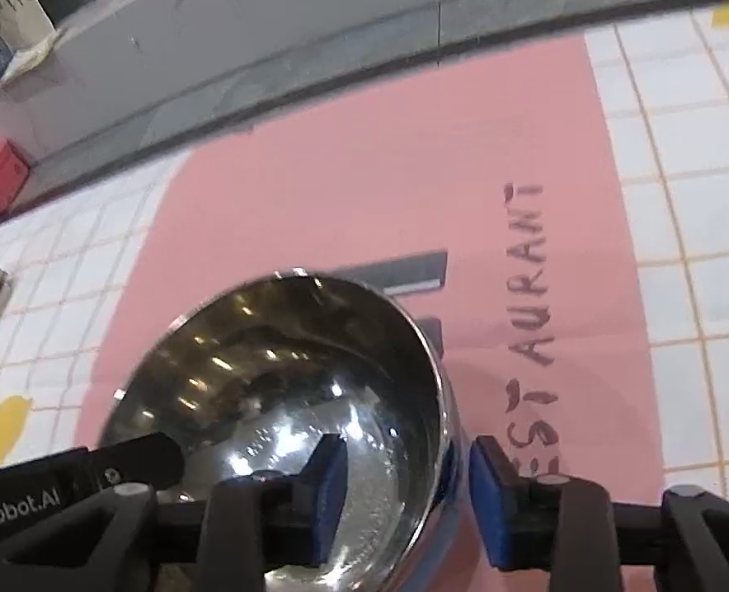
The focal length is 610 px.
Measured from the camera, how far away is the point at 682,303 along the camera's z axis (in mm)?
218

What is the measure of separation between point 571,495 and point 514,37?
1.17 m

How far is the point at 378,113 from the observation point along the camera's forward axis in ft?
1.24

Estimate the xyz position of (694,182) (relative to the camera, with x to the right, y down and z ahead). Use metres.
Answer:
(0.148, -0.052, 0.248)

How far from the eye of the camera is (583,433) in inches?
8.18

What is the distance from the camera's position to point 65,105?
1594 mm

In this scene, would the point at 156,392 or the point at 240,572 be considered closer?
the point at 240,572

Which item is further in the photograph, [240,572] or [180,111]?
[180,111]

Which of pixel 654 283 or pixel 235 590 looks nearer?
pixel 235 590

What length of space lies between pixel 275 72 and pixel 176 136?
0.939 feet

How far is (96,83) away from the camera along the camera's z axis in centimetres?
152.7

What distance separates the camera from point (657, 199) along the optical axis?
0.826ft

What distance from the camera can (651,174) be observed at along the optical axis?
0.26m

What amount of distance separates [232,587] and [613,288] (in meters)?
0.21

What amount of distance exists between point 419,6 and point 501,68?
42.44 inches

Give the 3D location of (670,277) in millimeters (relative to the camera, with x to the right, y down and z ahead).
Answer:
(123, -8, 227)

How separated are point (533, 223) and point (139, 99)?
1.55 metres

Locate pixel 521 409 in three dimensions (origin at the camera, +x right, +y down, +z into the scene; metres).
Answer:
(0.058, 0.043, 0.224)

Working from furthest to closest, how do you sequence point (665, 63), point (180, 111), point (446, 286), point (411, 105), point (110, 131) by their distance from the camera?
point (110, 131) → point (180, 111) → point (411, 105) → point (665, 63) → point (446, 286)

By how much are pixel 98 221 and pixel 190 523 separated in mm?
421

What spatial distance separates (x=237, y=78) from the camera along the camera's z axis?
1.46 meters

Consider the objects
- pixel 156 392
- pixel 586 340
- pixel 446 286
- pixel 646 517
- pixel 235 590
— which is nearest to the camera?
pixel 235 590

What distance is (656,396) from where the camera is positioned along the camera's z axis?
20.4cm
